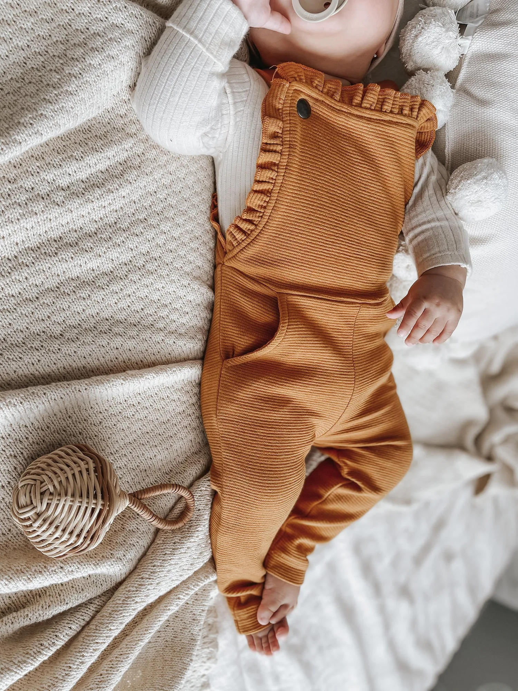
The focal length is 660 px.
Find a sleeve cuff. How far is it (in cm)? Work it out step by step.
Position in the image: (443, 262)
Opposite edges: (415, 264), (470, 260)
Span in the image = sqrt((470 - 415)^2 + (264 - 260)^2) = 55 px
Physical span ≈ 4.5 cm
Depth = focal length * physical span / span in the image = 660 * 4.5 / 55 = 54.0 cm
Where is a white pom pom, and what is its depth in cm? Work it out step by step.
Position in the image: (430, 40)
Opposite edges: (415, 71), (447, 9)
Span in the image = sqrt((447 - 415)^2 + (71 - 9)^2) = 70 px
Physical span ≈ 5.9 cm
Depth = focal length * physical span / span in the image = 660 * 5.9 / 70 = 55.6 cm
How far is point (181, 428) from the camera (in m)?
0.558
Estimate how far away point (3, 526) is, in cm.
46.9
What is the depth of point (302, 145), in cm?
51.5
